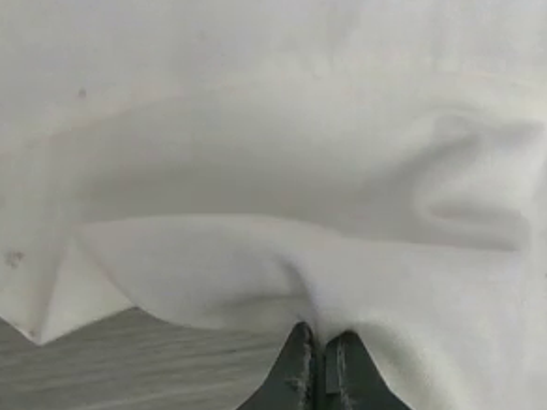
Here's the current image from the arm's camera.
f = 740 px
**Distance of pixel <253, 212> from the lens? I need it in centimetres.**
19 centimetres

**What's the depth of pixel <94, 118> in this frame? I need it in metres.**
0.18 metres

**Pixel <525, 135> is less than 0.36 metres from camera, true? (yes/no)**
Yes

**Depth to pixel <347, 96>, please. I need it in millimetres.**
192 millimetres

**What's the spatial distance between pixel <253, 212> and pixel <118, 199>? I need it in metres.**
0.03 metres

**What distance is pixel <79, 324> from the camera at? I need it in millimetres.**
194 millimetres

